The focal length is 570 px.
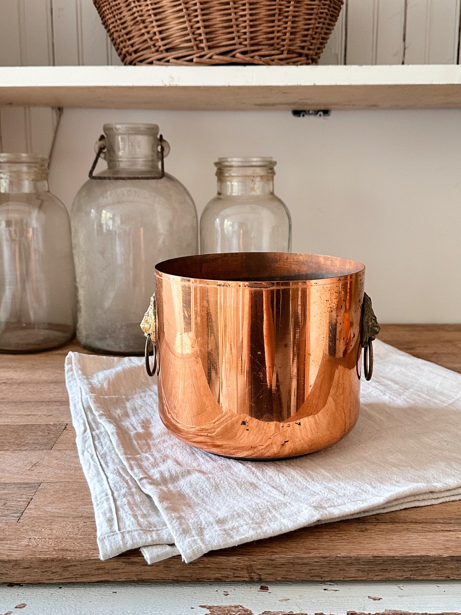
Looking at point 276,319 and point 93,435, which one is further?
point 93,435

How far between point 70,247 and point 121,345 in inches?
7.7

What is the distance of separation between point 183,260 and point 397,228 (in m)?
0.55

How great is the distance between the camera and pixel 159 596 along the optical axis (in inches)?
14.6

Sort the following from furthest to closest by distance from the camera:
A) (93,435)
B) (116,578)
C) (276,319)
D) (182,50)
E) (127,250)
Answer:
(127,250) → (182,50) → (93,435) → (276,319) → (116,578)

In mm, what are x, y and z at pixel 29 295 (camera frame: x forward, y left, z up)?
(861, 304, 19)

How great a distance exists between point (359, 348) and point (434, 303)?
0.58 metres

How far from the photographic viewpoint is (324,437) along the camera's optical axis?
18.5 inches

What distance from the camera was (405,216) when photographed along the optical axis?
0.99 meters

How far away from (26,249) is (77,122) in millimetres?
247

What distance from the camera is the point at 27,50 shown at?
2.97 ft

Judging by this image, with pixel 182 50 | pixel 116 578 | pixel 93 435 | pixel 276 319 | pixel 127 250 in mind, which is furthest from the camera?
pixel 127 250

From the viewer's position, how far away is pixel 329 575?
38 centimetres

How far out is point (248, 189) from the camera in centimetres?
85

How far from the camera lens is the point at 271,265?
2.01 feet

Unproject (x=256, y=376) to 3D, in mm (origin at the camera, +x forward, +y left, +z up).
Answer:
(445, -20, -54)

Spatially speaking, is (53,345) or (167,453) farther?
(53,345)

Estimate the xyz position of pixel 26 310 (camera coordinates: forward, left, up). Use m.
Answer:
(0.87, 0.31, 0.00)

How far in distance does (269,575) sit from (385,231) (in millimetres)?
735

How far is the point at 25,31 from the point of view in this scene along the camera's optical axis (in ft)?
2.96

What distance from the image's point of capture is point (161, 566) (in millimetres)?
369

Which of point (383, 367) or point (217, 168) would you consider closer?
point (383, 367)

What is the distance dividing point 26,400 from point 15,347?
0.69 ft
